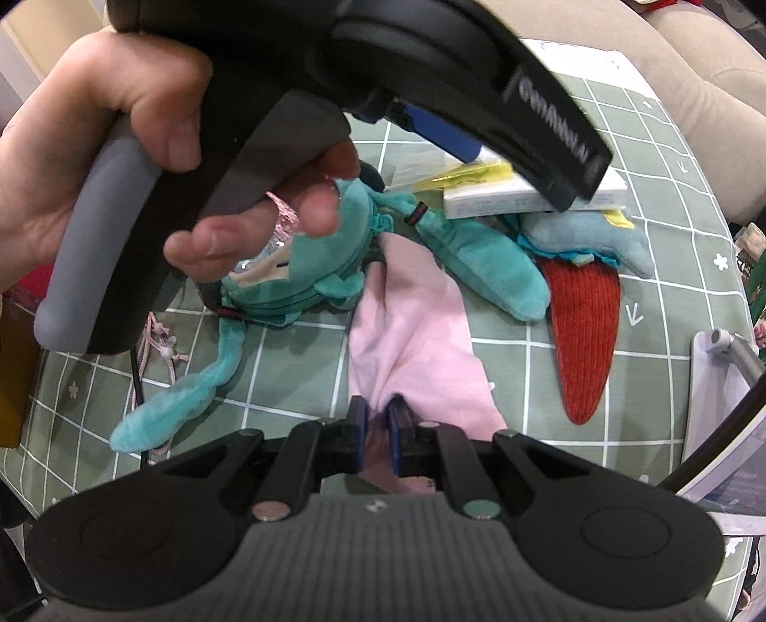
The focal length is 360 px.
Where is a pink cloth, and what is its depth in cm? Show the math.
Pixel: (411, 330)
Opposite edges: (348, 370), (474, 354)
Size in pixels = √((474 − 348)² + (370 − 354)²) = 127 px
Physical size ≈ 5.6 cm
Depth = focal length × physical size / size in pixels = 360 × 5.6 / 127 = 15.9 cm
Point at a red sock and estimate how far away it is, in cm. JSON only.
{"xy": [587, 335], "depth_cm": 15.7}
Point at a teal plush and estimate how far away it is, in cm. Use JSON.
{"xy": [297, 277], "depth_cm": 16.4}
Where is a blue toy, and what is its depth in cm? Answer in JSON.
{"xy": [584, 239], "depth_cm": 15.5}
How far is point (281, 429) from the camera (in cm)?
16.9
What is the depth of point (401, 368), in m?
0.149
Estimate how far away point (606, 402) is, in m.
0.152
